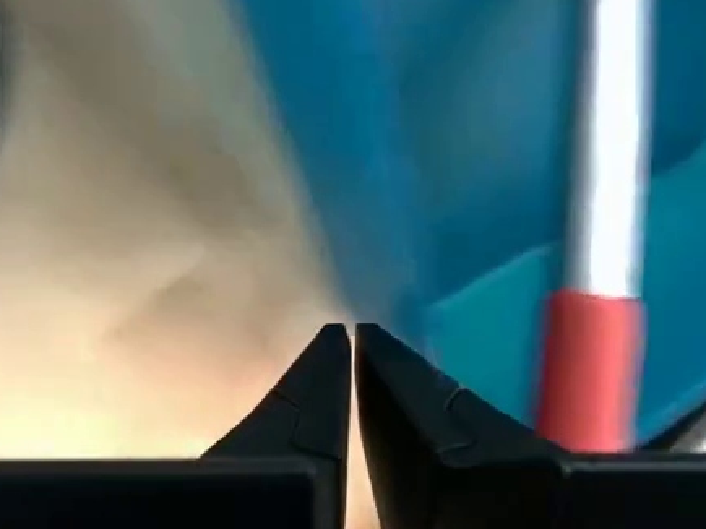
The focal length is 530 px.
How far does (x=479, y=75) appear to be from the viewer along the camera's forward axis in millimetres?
153

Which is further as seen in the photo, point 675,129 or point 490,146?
point 675,129

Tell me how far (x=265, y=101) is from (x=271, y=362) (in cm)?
7.5

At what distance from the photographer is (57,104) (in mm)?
109

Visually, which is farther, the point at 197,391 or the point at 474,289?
the point at 474,289

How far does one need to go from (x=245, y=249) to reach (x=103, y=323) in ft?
0.135

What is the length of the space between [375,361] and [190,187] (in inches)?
2.72

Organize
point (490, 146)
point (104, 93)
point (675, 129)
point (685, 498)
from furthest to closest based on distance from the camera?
point (675, 129), point (490, 146), point (104, 93), point (685, 498)

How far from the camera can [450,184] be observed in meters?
0.159

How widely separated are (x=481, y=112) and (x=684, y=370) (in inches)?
3.51

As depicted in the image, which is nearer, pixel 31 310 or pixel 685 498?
pixel 685 498

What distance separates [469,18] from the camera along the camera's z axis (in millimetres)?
146

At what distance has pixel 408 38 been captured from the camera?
14.0 cm

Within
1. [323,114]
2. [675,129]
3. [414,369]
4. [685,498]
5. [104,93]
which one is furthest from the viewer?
[675,129]

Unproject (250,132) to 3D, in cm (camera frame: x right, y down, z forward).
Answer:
(-2.6, -3.3, 13.1)

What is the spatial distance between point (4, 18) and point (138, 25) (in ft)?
0.086

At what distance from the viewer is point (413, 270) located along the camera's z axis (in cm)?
16.3

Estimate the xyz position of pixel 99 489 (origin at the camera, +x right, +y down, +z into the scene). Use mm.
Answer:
(-16, 14, 32)

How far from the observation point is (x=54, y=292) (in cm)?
12.1

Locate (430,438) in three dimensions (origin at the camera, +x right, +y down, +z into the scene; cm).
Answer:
(0.9, 2.1, 6.5)

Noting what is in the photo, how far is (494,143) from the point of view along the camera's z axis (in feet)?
0.532

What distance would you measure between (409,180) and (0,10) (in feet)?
0.346

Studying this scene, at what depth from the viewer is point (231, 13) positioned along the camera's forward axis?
119 mm
